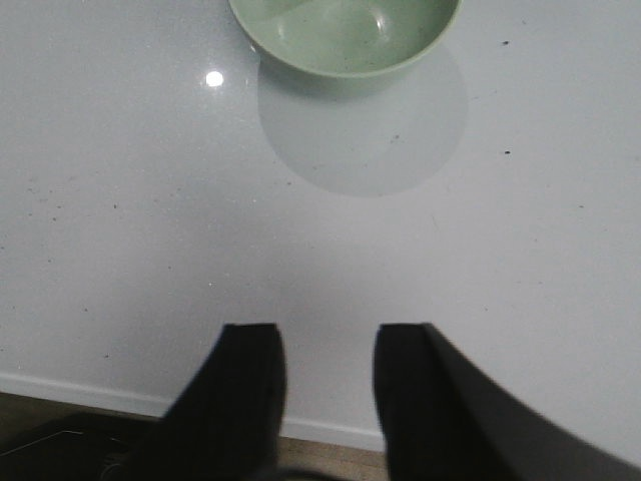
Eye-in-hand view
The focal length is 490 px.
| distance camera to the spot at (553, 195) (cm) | 30.9 |
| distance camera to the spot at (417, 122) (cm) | 32.0 |
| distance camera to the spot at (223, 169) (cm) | 30.6 |
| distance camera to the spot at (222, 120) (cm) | 31.5 |
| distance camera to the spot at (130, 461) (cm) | 7.3 |
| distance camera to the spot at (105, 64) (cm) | 32.3 |
